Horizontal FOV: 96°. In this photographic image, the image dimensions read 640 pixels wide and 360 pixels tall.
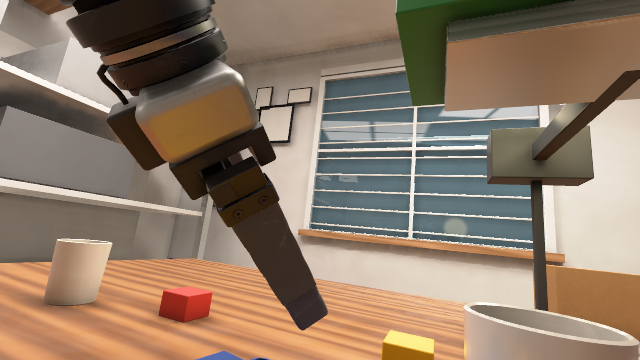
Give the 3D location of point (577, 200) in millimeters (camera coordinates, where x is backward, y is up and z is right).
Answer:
(-1803, -127, 1601)

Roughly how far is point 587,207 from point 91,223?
3426 mm

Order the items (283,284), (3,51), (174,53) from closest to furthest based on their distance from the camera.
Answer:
(174,53) → (283,284) → (3,51)

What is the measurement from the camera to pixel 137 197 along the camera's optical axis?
2.558 m

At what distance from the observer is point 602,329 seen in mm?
191

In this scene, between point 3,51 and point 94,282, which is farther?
point 3,51

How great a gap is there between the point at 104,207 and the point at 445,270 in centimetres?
262.6

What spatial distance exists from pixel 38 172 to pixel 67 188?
15.1 cm

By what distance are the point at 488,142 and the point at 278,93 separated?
256.5cm

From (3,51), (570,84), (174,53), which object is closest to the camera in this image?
(174,53)

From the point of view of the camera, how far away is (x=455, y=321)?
58.3 centimetres

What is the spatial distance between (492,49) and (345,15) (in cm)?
242.2

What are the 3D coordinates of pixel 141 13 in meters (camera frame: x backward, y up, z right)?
(-0.124, 0.071, -0.076)

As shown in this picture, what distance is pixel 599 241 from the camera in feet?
5.645

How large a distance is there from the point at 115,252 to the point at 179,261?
180.2 centimetres

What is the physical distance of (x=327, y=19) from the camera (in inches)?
94.35

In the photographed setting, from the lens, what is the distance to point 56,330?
0.329 m

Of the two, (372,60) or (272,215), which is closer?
(272,215)

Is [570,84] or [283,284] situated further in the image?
[570,84]

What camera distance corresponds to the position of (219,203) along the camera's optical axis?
5.06 inches

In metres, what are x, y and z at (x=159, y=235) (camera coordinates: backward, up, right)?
(-2.855, -0.546, -1.580)

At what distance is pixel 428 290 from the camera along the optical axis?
199.8cm

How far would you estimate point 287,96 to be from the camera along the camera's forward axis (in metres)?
2.831
